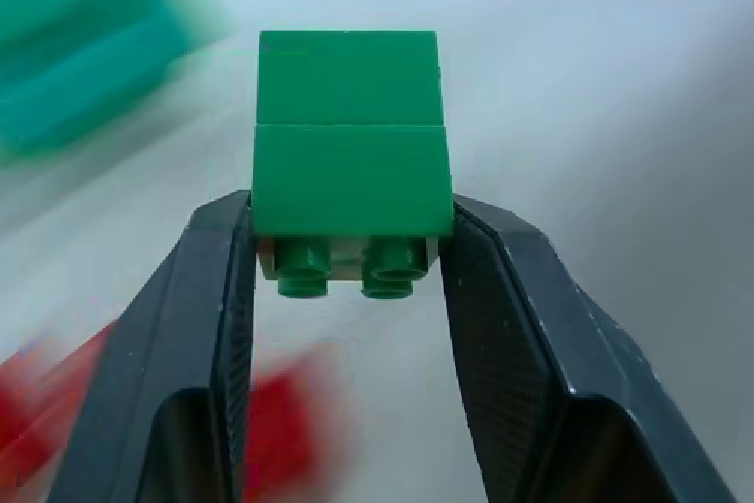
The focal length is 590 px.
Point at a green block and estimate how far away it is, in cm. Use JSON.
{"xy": [350, 157], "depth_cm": 9.1}
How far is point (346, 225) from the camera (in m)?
0.087
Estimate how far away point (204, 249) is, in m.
0.073
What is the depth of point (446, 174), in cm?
9.0
